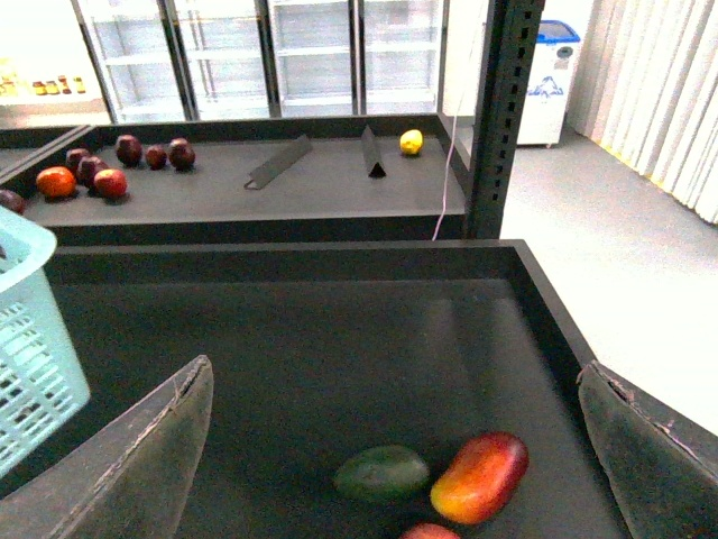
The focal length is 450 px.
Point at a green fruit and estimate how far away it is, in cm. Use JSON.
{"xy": [385, 474], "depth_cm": 45.9}
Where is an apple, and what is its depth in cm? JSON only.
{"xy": [110, 182], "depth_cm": 116.4}
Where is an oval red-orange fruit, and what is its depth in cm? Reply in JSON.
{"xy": [482, 477], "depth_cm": 44.9}
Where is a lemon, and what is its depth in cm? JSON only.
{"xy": [412, 139], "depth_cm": 137.1}
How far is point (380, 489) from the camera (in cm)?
45.6
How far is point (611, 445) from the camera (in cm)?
8.7
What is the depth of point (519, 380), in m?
0.63
